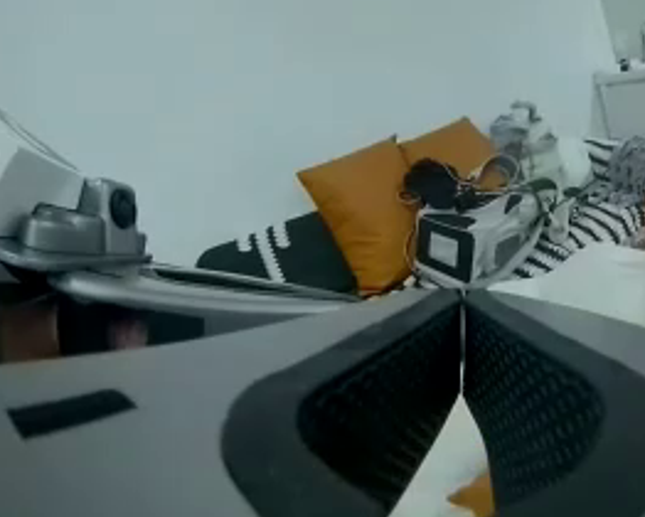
The range offset of the surface at (180, 48) beyond the surface at (200, 306) is 1.11 meters.
The surface at (232, 254) is at a depth of 1.46 meters.
From the surface at (641, 60) to the surface at (611, 109) it is 0.46 meters.
Between the surface at (180, 48) and the surface at (387, 89), the distance is 0.80 meters.
